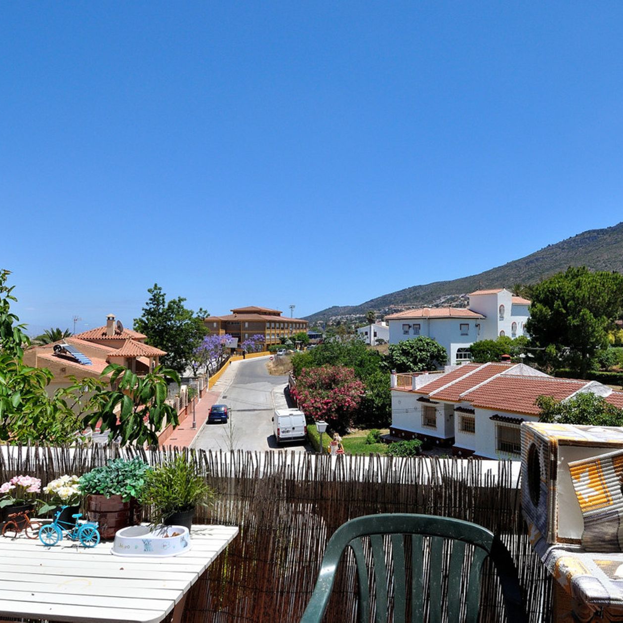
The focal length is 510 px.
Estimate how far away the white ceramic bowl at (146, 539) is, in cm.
236.7
